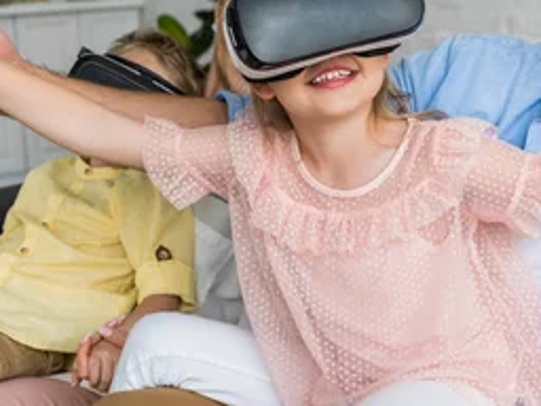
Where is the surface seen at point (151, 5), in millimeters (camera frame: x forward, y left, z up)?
(6276, 581, 965)

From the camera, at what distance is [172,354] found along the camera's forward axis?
65.1 inches

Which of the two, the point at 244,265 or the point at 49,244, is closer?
the point at 244,265

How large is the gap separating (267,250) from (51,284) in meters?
0.63

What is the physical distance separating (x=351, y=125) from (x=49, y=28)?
4.65 metres

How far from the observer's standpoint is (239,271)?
5.62 feet

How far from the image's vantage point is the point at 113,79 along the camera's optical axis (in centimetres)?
203

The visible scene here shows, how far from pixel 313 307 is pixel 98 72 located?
2.05ft

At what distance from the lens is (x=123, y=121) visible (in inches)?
66.4

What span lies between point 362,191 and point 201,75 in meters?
0.81

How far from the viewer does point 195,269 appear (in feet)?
6.75

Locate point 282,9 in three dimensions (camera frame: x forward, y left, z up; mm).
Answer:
(1371, -12, 208)

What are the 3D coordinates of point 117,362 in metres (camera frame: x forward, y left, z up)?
(1.88, 0.22, -0.23)

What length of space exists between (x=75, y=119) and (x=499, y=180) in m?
0.55

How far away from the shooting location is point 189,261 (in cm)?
208

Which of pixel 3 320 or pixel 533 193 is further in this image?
pixel 3 320

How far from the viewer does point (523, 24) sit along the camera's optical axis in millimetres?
3997

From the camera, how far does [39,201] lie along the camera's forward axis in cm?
225

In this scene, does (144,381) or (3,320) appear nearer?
(144,381)

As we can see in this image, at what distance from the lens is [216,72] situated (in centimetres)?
219

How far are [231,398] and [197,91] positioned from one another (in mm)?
726
